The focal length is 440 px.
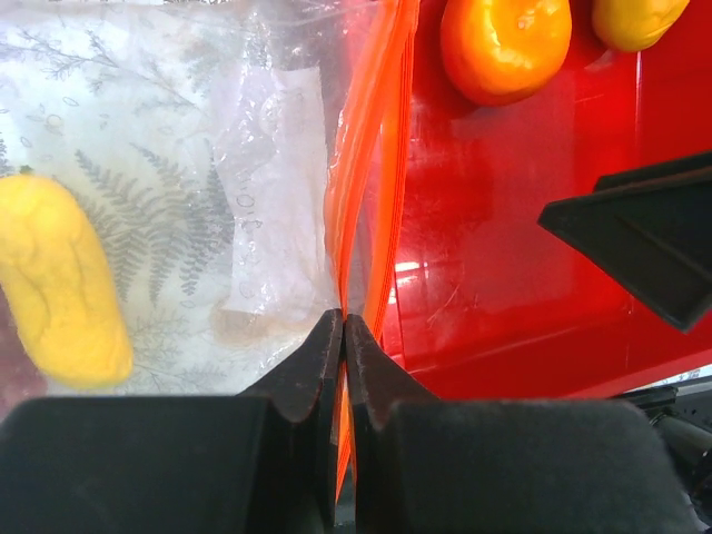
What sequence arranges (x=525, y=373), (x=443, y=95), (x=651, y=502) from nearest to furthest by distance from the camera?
(x=651, y=502) → (x=443, y=95) → (x=525, y=373)

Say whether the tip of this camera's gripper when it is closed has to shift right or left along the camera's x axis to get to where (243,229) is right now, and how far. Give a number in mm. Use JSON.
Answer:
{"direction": "left", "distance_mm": 67}

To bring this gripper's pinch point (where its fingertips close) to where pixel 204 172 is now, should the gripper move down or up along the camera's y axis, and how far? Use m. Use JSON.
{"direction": "up", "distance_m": 0.079}

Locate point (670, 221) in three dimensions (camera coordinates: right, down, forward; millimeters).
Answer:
(131, -20, 175)

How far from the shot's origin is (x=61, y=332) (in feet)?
0.722

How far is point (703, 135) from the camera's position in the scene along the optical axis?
12.74 inches

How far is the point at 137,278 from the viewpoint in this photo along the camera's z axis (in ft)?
0.890

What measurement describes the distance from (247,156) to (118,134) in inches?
2.95

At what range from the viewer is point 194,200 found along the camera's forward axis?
27.3 centimetres

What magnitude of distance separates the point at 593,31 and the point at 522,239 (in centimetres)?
16.6

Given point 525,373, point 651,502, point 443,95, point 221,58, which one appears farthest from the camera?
point 525,373

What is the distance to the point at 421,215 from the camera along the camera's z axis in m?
0.316

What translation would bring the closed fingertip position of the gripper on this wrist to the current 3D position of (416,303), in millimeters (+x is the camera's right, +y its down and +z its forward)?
(53, 6, 179)

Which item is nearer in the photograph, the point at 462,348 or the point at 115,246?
the point at 115,246

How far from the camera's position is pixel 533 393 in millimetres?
303

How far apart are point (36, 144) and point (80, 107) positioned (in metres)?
0.032

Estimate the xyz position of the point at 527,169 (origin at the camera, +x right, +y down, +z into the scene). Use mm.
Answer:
(139, -78, 335)

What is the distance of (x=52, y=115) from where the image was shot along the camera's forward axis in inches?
9.51

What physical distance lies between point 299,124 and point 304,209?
0.055 m

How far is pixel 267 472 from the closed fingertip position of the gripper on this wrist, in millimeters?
114

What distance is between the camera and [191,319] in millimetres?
286

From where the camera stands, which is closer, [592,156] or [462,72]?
[462,72]

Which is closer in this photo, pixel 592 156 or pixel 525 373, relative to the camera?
pixel 525 373

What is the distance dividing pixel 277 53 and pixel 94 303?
18.2 cm

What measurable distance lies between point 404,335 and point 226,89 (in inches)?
8.21

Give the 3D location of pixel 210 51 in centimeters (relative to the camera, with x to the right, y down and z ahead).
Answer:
(-8.2, -13.2, 25.9)

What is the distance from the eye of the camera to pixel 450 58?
265mm
